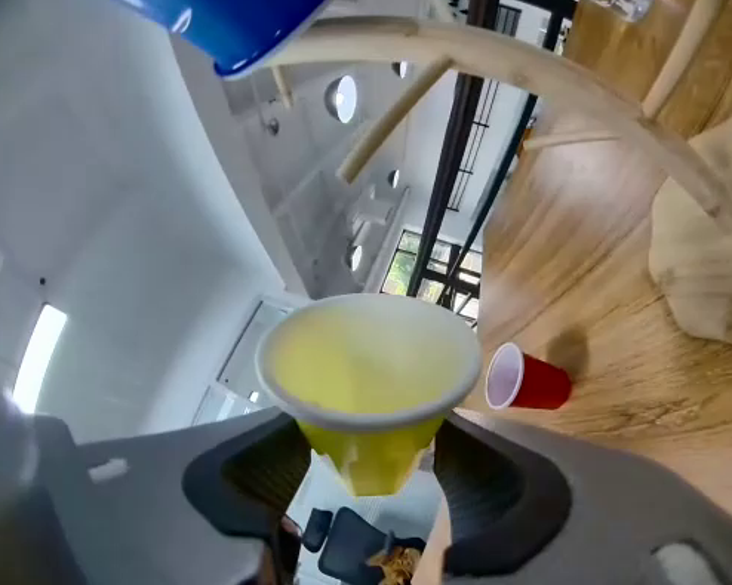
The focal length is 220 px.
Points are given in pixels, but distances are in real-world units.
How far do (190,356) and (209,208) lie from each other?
4.519ft

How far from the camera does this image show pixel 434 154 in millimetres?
5670

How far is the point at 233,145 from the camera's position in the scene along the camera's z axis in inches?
41.16

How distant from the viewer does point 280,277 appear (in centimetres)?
201.0

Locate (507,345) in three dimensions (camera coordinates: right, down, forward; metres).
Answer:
(0.158, 0.059, 0.221)

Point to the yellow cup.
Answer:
(366, 363)

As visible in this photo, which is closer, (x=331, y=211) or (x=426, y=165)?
(x=331, y=211)

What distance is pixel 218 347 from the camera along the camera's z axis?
1.845m

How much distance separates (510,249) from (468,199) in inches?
291.50

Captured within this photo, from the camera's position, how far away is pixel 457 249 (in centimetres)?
679.0

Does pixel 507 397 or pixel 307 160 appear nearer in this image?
pixel 507 397

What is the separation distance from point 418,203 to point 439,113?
3053 mm

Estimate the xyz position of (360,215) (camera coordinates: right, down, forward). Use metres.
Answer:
(-0.113, -1.642, 4.633)

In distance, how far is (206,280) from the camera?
2108 mm

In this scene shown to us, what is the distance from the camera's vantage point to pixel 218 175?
1.103 metres

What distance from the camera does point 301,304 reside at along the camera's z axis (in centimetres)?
200.7

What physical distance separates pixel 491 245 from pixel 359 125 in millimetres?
5967

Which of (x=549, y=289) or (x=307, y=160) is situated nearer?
(x=549, y=289)
